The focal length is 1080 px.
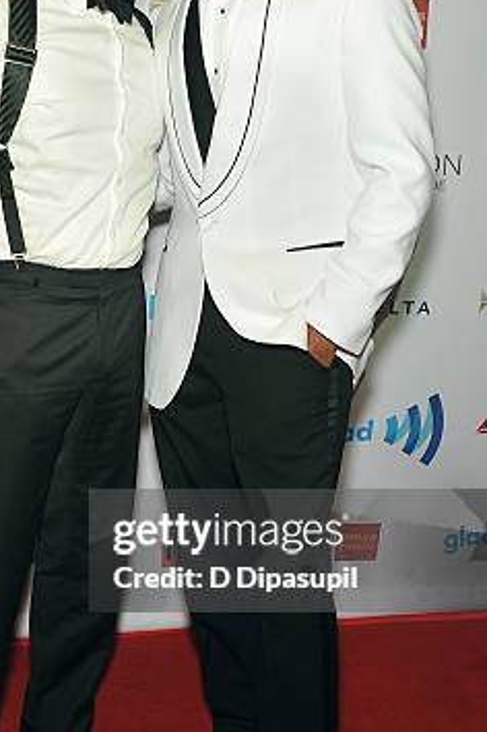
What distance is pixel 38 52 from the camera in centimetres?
202

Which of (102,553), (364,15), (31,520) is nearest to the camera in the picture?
(364,15)

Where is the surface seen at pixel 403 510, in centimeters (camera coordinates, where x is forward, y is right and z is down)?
(332, 48, 44)

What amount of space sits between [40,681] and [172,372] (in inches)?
32.7

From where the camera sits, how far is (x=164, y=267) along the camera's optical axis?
7.38 ft

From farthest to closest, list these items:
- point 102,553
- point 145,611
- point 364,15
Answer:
1. point 145,611
2. point 102,553
3. point 364,15

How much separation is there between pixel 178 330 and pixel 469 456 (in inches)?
57.1

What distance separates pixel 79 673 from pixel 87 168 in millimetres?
1162

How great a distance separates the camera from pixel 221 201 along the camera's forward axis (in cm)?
204

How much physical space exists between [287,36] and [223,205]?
1.08 feet

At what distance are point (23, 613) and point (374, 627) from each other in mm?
1044

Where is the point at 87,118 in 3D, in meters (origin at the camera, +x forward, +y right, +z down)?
(2.07, -0.30, -0.48)

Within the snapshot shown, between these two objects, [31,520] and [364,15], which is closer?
[364,15]

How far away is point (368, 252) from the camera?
1.92 m

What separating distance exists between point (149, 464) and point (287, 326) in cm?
123

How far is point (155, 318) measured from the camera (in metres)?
2.26

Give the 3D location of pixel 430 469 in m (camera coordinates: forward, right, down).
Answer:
(3.30, 0.56, 0.31)

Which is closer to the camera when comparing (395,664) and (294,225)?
(294,225)

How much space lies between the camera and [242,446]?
2.10 metres

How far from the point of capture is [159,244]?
299 cm

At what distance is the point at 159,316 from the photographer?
224 centimetres

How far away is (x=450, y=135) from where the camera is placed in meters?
3.04

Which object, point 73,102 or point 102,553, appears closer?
point 73,102
